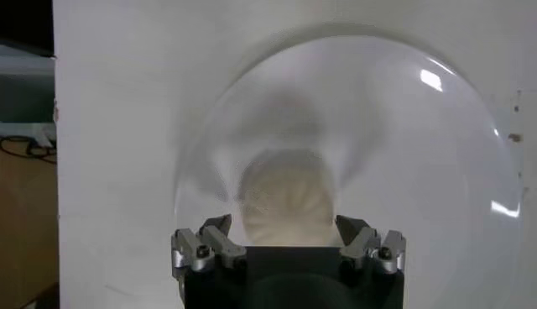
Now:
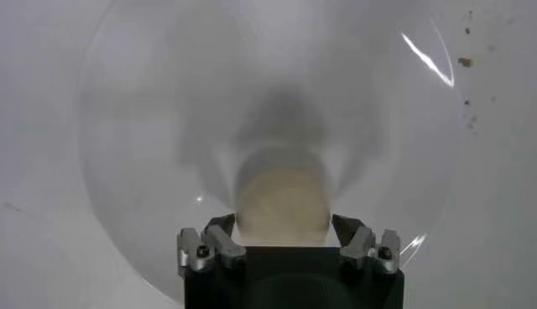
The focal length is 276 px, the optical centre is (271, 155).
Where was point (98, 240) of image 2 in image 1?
out of view
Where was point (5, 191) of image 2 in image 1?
[106, 273]
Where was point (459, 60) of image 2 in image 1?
[509, 135]
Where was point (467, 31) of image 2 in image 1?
[516, 109]
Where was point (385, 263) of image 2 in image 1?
on the gripper
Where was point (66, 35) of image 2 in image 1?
[159, 133]
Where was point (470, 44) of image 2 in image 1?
[520, 121]
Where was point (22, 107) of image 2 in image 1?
[121, 197]
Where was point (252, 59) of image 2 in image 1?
[323, 147]
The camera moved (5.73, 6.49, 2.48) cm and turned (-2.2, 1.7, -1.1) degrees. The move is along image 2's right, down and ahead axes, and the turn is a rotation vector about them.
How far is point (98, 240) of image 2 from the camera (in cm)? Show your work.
Same point in image 1: out of view, so can't triangulate
Depth ~ 23.4 cm
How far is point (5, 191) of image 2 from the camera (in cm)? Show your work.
Same point in image 1: (106, 273)
Lens distortion: small
With the camera's turn undone = (106, 273) rotated by (2.2, -1.7, 1.1) degrees = (95, 259)
Disparity in x = 95 - 5 = 90 px
Pixels from centre = 95 - 271 = -176 px
Depth = (focal length * move right - pixels from centre * move ahead) / disparity = (276 * 5.73 - (-176) * 2.48) / 90 = (1581.48 - (-436.48)) / 90 = 2017.96 / 90 = 22.4 cm
